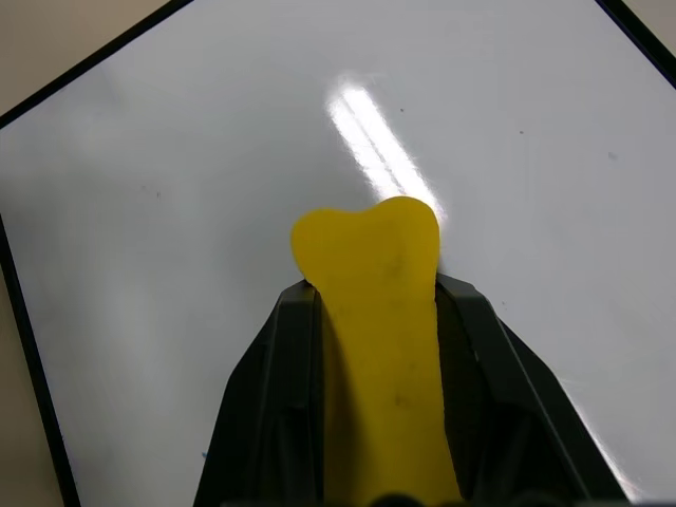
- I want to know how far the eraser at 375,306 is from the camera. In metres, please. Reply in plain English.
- Relative to the camera, the eraser at 375,306 sits at a depth of 0.09 metres.
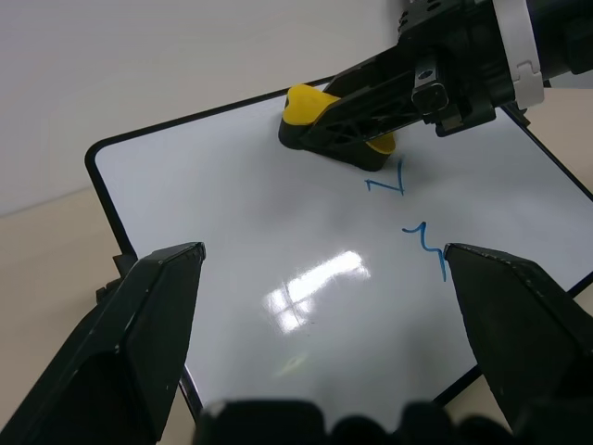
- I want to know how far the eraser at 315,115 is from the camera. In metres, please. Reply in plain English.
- Relative to the camera, the eraser at 315,115 sits at a depth of 0.20 metres.
